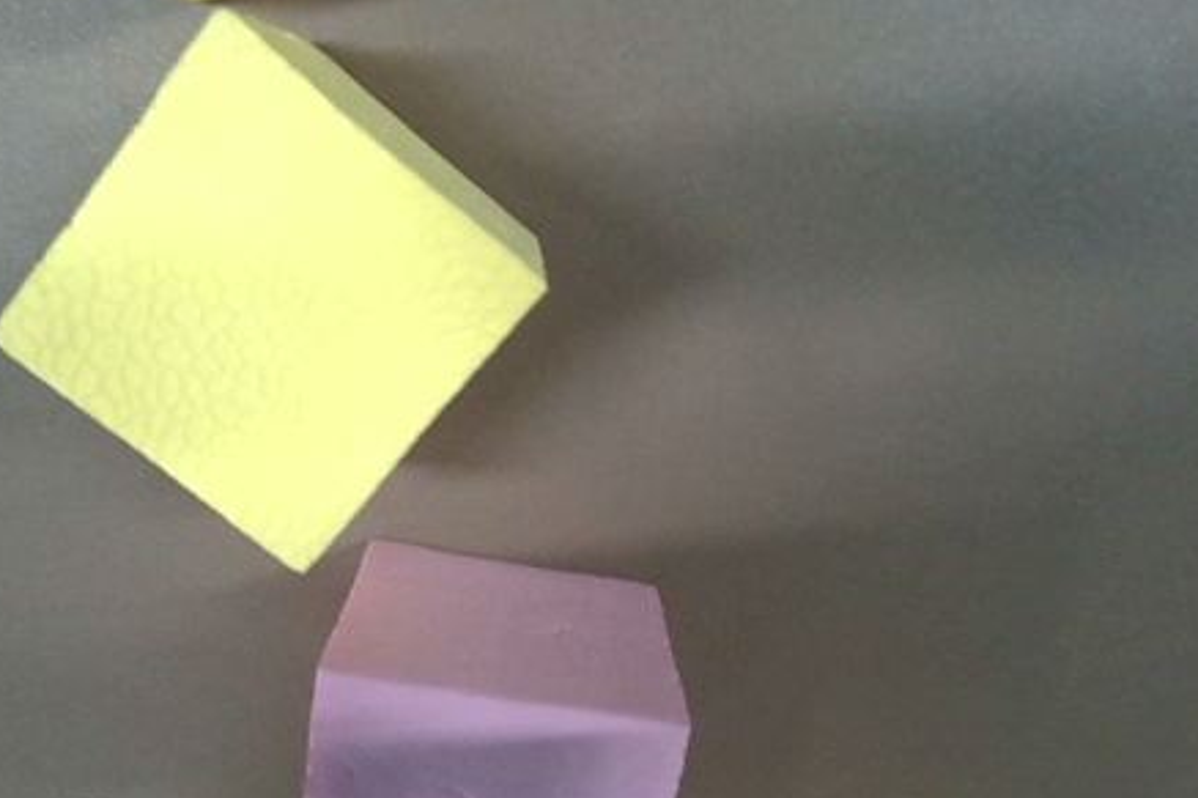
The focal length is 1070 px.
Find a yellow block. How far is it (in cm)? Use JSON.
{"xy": [280, 281], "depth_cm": 15.2}
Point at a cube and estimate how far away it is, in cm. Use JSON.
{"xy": [500, 725], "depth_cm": 17.8}
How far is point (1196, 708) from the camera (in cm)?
23.6
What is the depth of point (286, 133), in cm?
14.6
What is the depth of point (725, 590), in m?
0.23
